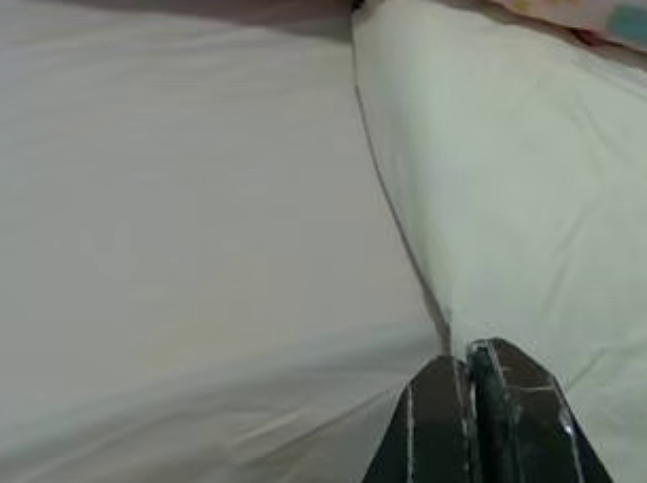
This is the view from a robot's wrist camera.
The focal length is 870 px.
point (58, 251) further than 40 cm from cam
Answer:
yep
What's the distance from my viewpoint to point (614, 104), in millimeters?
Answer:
465 mm
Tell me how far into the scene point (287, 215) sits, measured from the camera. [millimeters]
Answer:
499 mm
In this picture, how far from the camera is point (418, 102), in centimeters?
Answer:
48.6 cm
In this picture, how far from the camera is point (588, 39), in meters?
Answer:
0.498 m
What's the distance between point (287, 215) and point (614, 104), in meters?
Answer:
0.189 m
